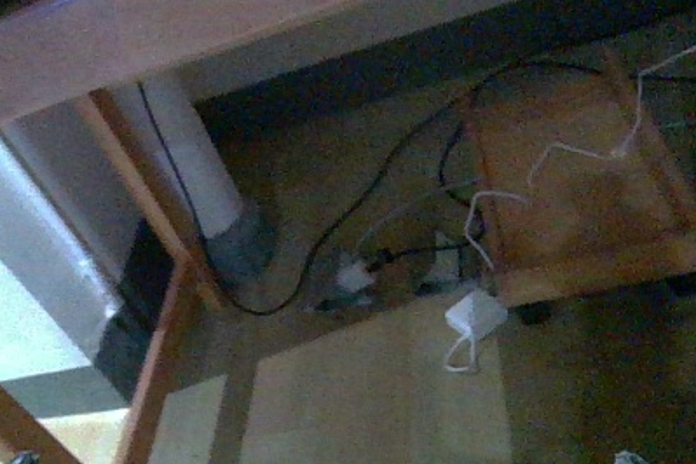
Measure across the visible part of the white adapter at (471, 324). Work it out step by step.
Actual size ≈ 11.4 cm
Edge pixels: (446, 368), (488, 295)
Size in the image = √((488 - 446)² + (368 - 295)²) = 84 px
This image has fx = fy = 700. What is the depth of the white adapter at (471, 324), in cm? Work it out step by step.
Depth = focal length × actual size / size in the image = 700 × 11.4 / 84 = 95.0 cm
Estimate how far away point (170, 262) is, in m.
1.222
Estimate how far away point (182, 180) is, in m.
1.104
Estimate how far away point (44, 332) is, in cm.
99.9
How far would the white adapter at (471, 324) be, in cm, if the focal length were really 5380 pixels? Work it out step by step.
Depth = focal length × actual size / size in the image = 5380 × 11.4 / 84 = 730.1 cm
